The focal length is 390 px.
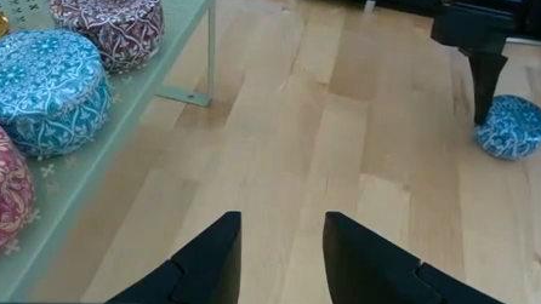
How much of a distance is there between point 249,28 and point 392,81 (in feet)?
0.641

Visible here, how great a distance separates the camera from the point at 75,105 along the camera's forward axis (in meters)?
0.174

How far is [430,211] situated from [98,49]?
31.2cm

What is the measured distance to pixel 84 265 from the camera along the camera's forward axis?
0.976ft

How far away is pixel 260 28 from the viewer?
20.64 inches

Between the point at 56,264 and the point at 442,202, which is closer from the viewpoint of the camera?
the point at 56,264

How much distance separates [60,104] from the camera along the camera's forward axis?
0.549 ft

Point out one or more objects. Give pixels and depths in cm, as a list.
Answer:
- table [123,102]: 22.2 cm

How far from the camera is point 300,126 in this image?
421mm

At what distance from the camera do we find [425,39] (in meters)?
0.555

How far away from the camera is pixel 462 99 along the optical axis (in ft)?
1.580

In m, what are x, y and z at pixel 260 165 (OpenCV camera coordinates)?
(-0.011, 0.013, 0.382)

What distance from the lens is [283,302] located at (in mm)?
301

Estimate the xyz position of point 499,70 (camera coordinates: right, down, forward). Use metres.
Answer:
(0.212, -0.076, 0.379)

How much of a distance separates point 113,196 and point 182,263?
29.7cm

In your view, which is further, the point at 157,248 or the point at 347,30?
the point at 347,30

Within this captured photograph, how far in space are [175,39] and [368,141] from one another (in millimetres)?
237

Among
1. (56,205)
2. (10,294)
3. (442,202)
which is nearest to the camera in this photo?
(10,294)
